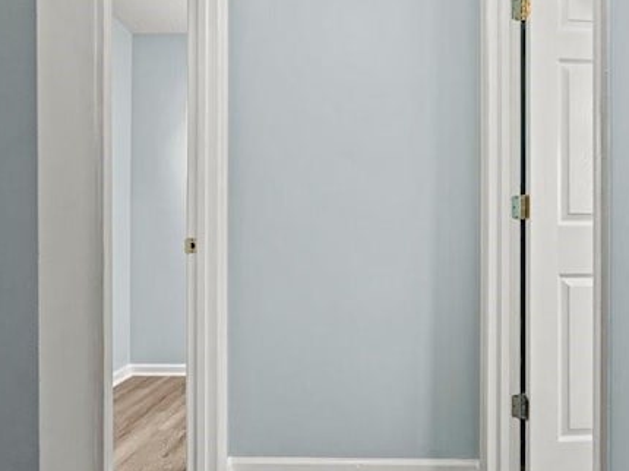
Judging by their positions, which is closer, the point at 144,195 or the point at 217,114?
the point at 217,114

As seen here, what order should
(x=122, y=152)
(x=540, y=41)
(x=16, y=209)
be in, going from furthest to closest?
(x=122, y=152) > (x=540, y=41) > (x=16, y=209)

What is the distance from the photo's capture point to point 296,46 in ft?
8.98

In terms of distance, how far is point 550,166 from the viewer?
96.5 inches

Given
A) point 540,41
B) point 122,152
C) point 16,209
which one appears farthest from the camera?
point 122,152

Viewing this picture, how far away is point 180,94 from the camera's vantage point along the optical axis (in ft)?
16.7

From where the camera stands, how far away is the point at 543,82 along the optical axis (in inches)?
96.6

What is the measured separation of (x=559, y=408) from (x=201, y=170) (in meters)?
1.55

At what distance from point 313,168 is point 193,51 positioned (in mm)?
617

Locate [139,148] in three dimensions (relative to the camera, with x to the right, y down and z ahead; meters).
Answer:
(-1.24, -0.62, 5.10)

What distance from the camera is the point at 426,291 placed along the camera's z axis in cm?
272

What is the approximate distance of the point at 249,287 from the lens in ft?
9.05

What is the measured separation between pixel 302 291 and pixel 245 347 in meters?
0.31

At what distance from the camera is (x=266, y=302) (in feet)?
9.04

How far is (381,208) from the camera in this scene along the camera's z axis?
2735 mm

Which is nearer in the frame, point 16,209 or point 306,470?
point 16,209

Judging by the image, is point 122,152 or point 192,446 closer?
point 192,446

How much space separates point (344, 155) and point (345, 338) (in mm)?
709

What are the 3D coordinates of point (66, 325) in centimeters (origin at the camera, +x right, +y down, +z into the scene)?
(-44, 16, 130)

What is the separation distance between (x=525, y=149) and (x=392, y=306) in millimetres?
777

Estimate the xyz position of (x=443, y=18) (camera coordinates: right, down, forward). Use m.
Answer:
(0.50, -0.84, 2.71)

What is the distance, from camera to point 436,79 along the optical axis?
107 inches

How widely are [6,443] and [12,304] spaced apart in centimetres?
24
